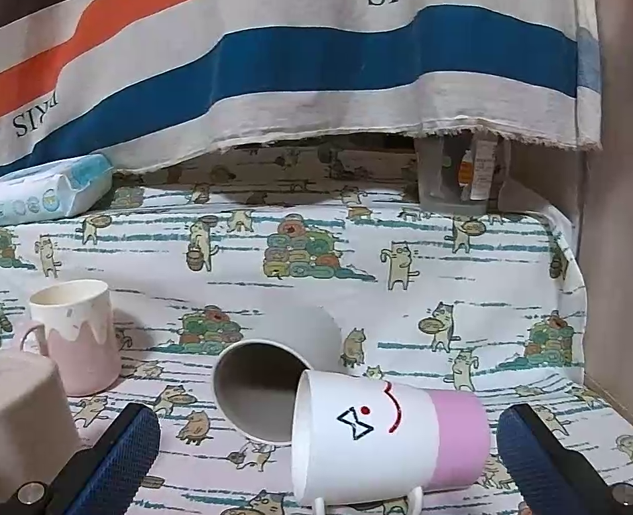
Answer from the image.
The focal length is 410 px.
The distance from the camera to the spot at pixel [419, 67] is 34 centimetres.
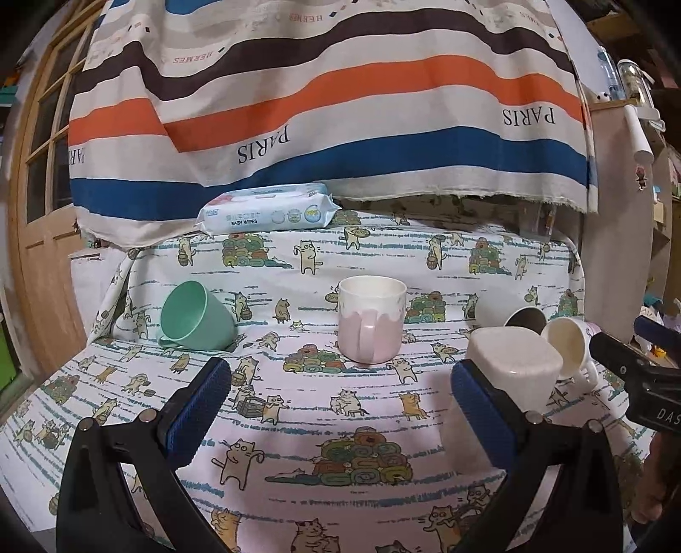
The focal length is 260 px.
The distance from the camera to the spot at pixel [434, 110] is 33 centimetres.
